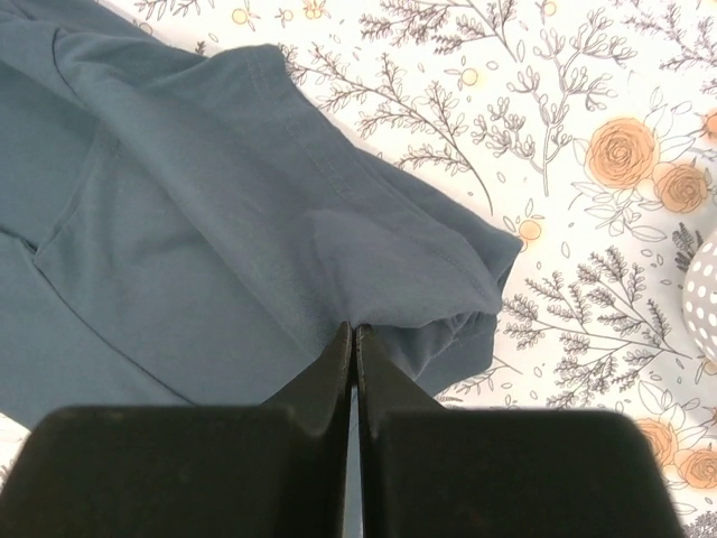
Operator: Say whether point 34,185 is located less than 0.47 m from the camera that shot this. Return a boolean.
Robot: True
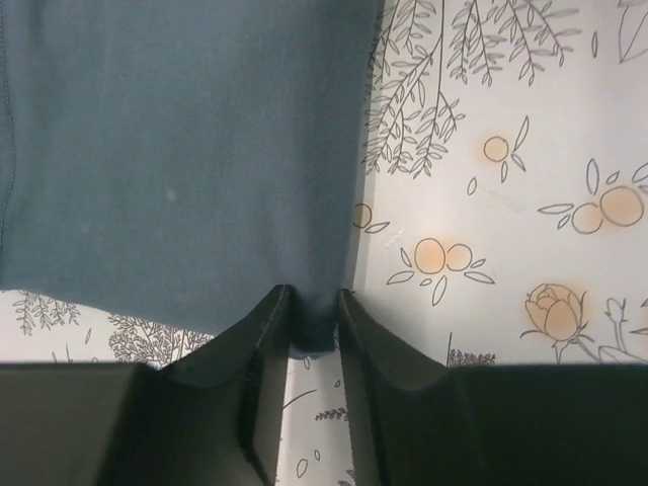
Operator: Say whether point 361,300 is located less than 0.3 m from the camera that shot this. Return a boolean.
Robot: True
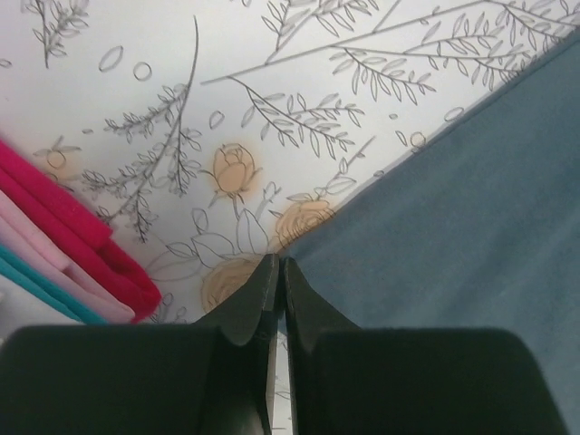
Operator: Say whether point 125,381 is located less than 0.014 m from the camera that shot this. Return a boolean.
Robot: False
